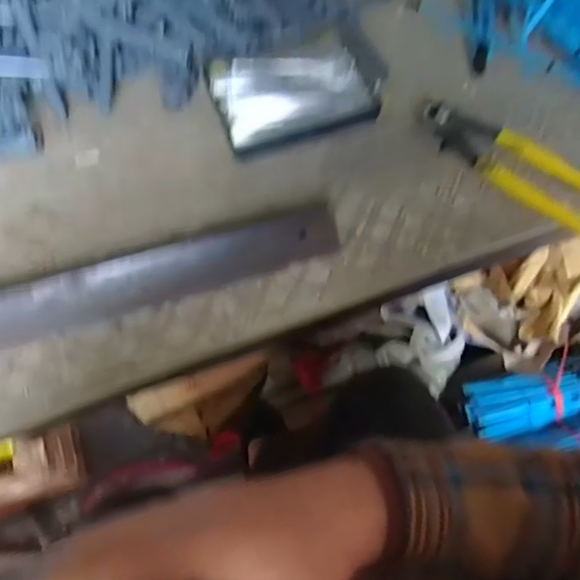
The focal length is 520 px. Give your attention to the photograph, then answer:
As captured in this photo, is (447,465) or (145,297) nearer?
(447,465)

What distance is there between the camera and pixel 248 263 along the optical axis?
1.216ft

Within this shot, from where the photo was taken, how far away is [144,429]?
3.506 feet

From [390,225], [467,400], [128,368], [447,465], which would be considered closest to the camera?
[447,465]

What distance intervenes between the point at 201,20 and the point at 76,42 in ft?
0.33

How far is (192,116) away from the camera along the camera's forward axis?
0.44m

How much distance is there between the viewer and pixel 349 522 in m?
0.21

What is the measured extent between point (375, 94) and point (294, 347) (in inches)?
24.52

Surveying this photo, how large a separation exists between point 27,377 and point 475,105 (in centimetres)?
39.6

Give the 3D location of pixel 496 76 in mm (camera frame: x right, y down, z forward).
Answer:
(179, -184, 449)

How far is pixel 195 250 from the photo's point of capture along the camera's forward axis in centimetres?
36.4

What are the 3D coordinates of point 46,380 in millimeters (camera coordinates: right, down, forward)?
(-159, 60, 350)

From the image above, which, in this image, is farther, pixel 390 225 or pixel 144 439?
pixel 144 439

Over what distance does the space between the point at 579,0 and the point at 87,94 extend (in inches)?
16.18

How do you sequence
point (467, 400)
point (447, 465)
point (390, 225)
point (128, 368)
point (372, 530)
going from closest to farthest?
point (372, 530)
point (447, 465)
point (128, 368)
point (390, 225)
point (467, 400)

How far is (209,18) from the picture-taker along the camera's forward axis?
449 millimetres

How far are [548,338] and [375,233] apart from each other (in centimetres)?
56.1

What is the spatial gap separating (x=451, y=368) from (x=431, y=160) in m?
0.58

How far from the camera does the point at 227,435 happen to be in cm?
104.3

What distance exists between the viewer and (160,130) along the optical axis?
0.44 meters

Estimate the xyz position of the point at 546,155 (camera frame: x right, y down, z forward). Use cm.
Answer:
(20.0, -10.5, 40.0)

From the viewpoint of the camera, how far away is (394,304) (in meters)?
1.01

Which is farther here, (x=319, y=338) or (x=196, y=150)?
(x=319, y=338)
